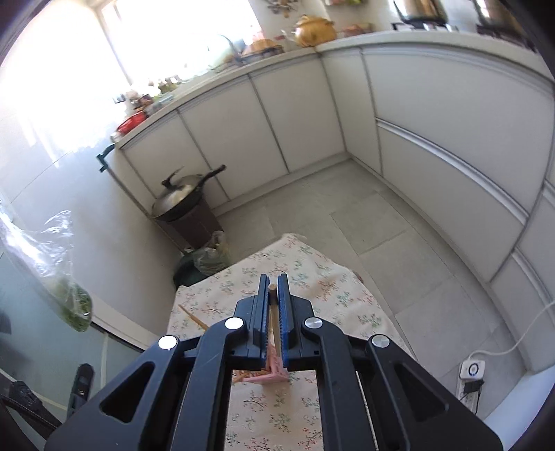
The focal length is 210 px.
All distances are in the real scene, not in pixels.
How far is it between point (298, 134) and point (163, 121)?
0.753 metres

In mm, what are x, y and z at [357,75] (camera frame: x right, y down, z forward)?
(358, -659, 690)

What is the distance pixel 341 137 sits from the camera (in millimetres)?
1199

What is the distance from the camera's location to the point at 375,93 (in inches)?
25.91

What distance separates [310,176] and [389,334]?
1135 mm

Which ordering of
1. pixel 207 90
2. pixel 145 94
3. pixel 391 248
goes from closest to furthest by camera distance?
1. pixel 391 248
2. pixel 207 90
3. pixel 145 94

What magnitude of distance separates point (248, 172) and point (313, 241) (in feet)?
1.878

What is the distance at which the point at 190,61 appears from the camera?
1.137 meters

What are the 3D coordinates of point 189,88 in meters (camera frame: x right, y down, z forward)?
(-0.613, -1.021, 1.214)

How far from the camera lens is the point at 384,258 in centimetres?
77.6

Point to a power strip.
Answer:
(470,373)

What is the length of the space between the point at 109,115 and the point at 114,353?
125.5 cm

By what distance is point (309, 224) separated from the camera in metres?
1.068

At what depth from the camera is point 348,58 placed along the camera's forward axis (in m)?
0.660

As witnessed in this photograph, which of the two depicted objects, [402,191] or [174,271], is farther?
[174,271]

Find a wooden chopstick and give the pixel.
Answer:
[272,312]

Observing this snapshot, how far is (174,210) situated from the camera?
91.0cm

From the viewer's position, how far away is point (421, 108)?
47.2 centimetres

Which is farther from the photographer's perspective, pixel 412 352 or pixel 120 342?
pixel 412 352

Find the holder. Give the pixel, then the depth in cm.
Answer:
(274, 373), 31.3 cm
